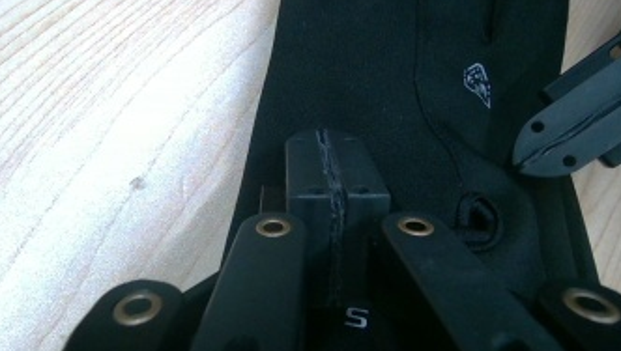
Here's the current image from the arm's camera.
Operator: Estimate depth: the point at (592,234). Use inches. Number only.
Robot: 5.5
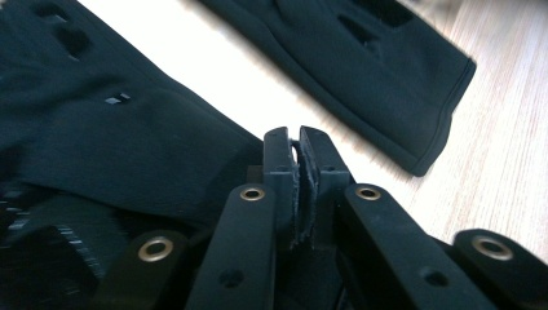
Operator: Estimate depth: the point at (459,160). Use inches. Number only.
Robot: 6.0
